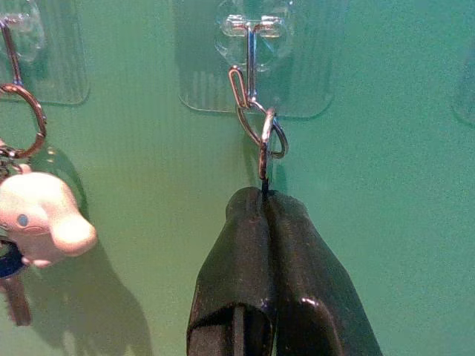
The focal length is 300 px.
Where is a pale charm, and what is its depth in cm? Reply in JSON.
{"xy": [41, 218], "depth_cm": 12.4}
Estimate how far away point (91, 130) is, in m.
0.13
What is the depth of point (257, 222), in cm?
7.6
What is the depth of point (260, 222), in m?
0.08
